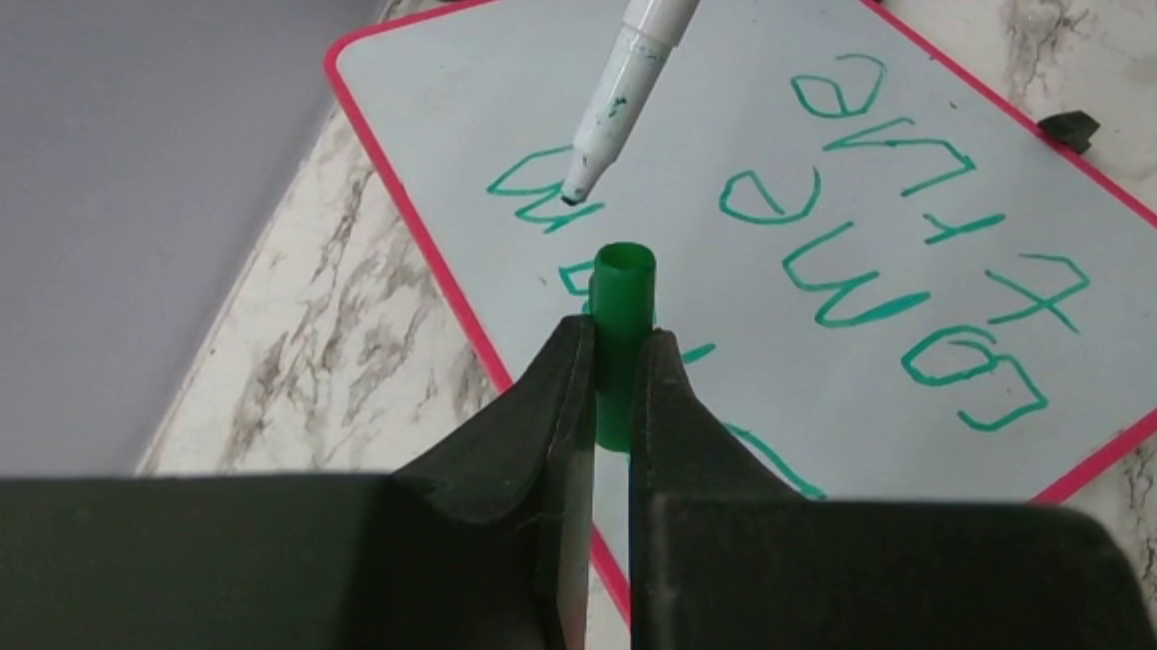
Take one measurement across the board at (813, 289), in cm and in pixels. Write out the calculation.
Physical size: about 35.3 cm
Opposite edges: (442, 8), (1075, 488)
Size in pixels = sqrt((1075 - 442)^2 + (488 - 8)^2) = 794 px
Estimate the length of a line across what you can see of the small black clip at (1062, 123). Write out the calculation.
Physical size: about 2.2 cm
Opposite edges: (1047, 116), (1090, 137)
Size in pixels = sqrt((1090 - 1047)^2 + (137 - 116)^2) = 48 px
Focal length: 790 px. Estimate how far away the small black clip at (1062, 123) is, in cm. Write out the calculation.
Distance = focal length * physical size / size in pixels = 790 * 2.2 / 48 = 36.2 cm
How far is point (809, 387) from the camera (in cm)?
27.7
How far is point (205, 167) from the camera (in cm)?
58.0
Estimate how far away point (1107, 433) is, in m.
0.270
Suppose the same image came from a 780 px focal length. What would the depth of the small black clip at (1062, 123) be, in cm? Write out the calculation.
Distance = focal length * physical size / size in pixels = 780 * 2.2 / 48 = 35.8 cm
